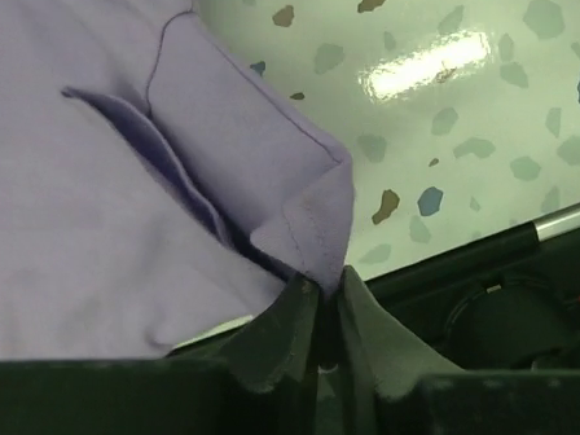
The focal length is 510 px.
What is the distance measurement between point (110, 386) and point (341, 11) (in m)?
0.207

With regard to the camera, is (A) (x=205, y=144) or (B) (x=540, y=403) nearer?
(B) (x=540, y=403)

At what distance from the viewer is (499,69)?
22.0 cm

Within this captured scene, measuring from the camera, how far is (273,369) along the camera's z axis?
3.03 inches

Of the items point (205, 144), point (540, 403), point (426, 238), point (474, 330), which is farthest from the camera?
point (426, 238)

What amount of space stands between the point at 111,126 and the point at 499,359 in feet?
0.644

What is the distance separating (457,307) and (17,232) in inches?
8.68

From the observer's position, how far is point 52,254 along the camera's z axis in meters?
0.258

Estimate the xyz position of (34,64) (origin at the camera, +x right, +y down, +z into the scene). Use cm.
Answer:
(-10.7, -6.5, 22.2)

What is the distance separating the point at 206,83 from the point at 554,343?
0.181 metres

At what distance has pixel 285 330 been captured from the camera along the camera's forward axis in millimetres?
95

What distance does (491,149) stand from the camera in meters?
0.236

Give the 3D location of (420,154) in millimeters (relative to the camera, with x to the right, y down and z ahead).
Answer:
(62, -30, 238)

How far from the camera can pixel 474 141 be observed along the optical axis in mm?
235

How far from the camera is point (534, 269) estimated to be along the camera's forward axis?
25.4 centimetres

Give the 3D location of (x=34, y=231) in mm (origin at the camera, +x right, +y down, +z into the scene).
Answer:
(-123, 6, 255)

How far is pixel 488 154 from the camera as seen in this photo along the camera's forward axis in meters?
0.237

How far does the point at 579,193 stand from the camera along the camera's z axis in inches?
9.62

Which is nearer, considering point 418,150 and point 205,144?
point 205,144

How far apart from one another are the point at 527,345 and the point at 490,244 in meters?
0.059

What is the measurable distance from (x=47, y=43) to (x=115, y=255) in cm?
10.0

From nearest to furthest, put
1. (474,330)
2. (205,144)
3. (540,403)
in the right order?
(540,403), (205,144), (474,330)

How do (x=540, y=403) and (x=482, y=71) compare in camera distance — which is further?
(x=482, y=71)
